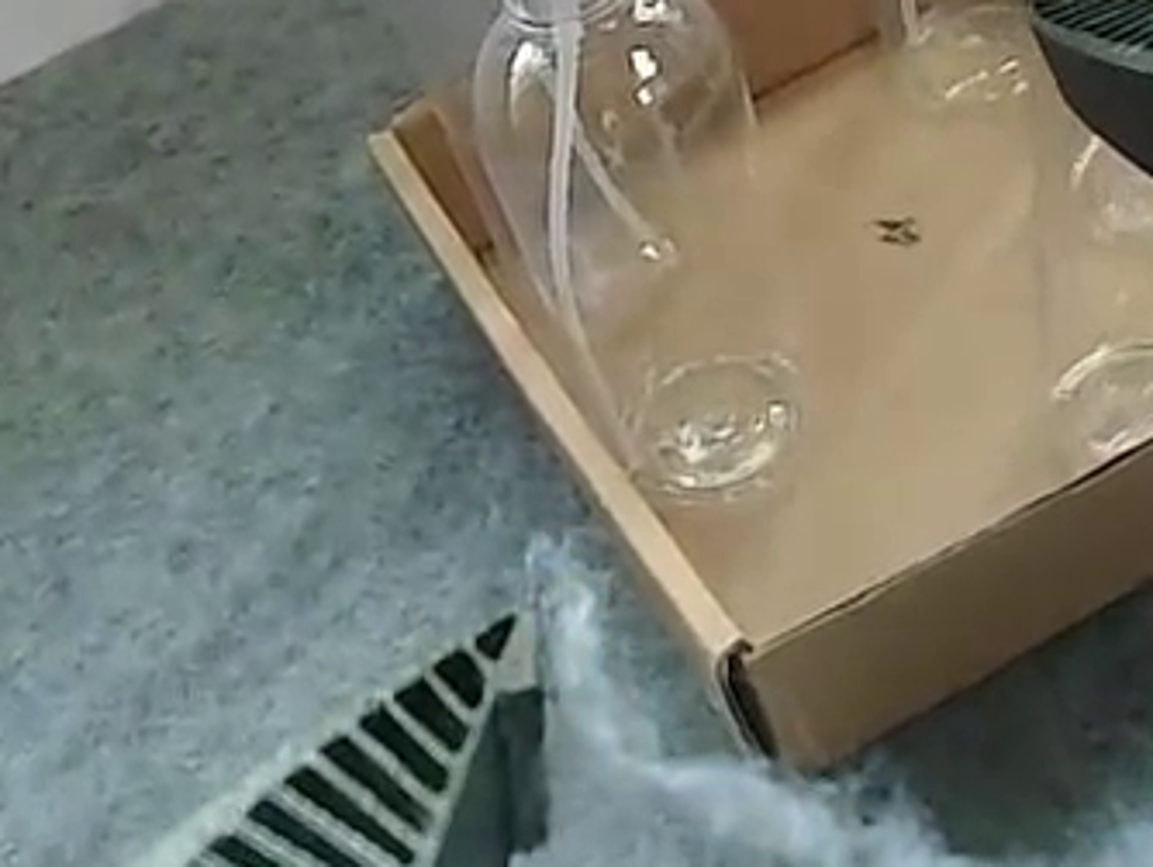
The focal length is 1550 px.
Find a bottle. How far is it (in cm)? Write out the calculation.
Location: (612, 115)
Endpoints: (478, 89), (718, 23)
Apparent size = √((718 − 478)² + (89 − 23)²) = 249 px
Actual size ≈ 3.7 cm
Distance = focal length × actual size ÷ apparent size = 1550 × 3.7 ÷ 249 = 23.0 cm
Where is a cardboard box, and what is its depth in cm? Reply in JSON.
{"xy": [1026, 547], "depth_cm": 22.1}
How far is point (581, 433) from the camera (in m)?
0.242
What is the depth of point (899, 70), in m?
0.337
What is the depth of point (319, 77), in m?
0.403
